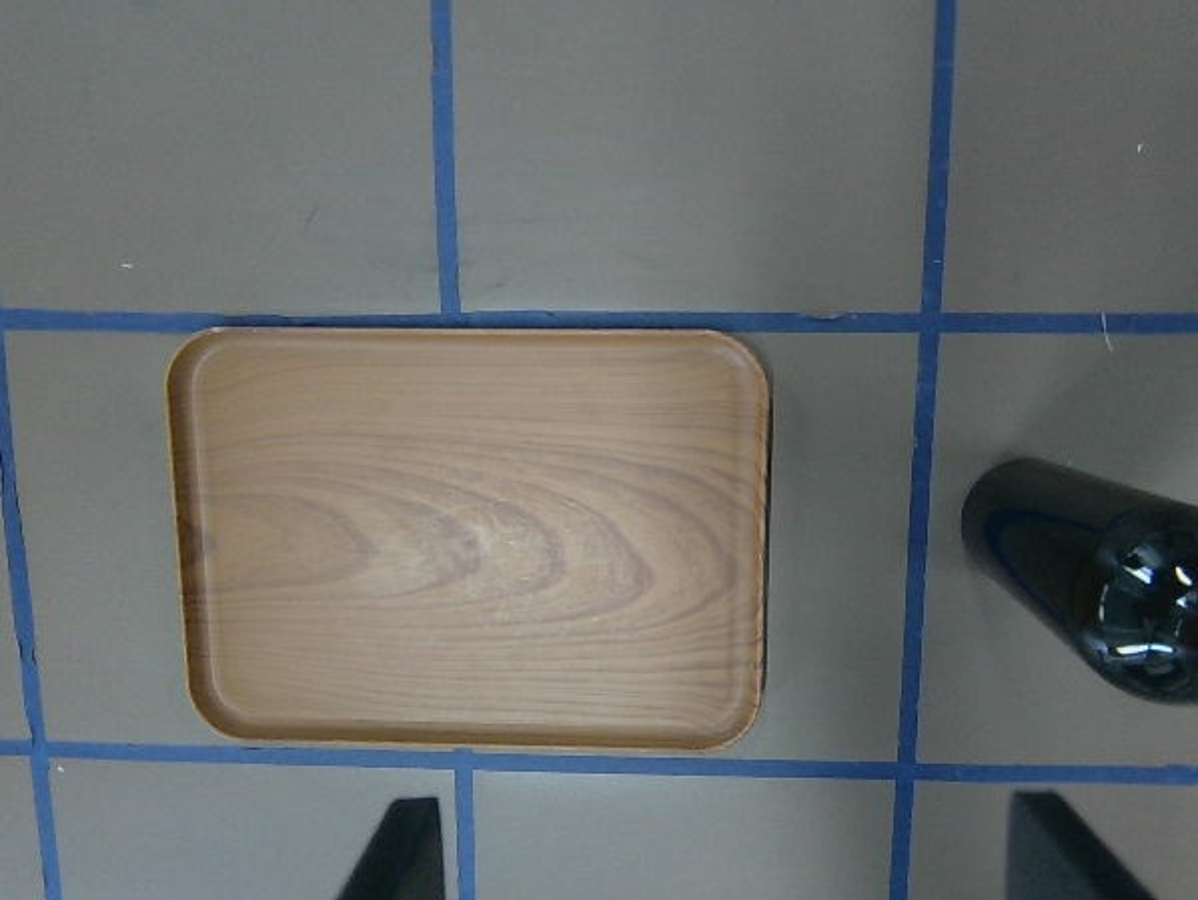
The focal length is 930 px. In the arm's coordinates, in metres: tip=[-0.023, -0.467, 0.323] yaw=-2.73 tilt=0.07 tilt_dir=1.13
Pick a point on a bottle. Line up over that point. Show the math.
Bottle: pixel (1158, 590)
Spot straight below the gripper: (702, 501)
Error right in the picture ~ 0.155 m
Error up in the picture ~ -0.003 m
Picture right, in the arm's axes = (cos(yaw), sin(yaw)) = (cos(-2.73), sin(-2.73)) = (-0.916, -0.400)
Picture up, in the arm's axes = (-sin(yaw), cos(yaw)) = (0.400, -0.916)
Move = error right * picture right + error up * picture up = 0.155 * (-0.916, -0.400) + (-0.003) * (0.400, -0.916) = (-0.143, -0.059) m
Target = tip + move = (-0.023, -0.467) + (-0.143, -0.059) = (-0.166, -0.526) m
Length of the move = sqrt((-0.143)**2 + (-0.059)**2) = 0.155 m
Lined up before moving (within 0.02 m)? 0.155 >= 0.02, so no
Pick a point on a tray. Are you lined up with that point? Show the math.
Tray: pixel (455, 536)
Spot straight below the gripper: (702, 501)
Error right in the picture ~ -0.130 m
Error up in the picture ~ -0.018 m
Picture right, in the arm's axes = (cos(yaw), sin(yaw)) = (cos(-2.73), sin(-2.73)) = (-0.916, -0.400)
Picture up, in the arm's axes = (-sin(yaw), cos(yaw)) = (0.400, -0.916)
Move = error right * picture right + error up * picture up = -0.130 * (-0.916, -0.400) + (-0.018) * (0.400, -0.916) = (0.112, 0.068) m
Target = tip + move = (-0.023, -0.467) + (0.112, 0.068) = (0.089, -0.399) m
Length of the move = sqrt(0.112**2 + 0.068**2) = 0.131 m
Lined up (within 0.02 m)? 0.131 >= 0.02, so no
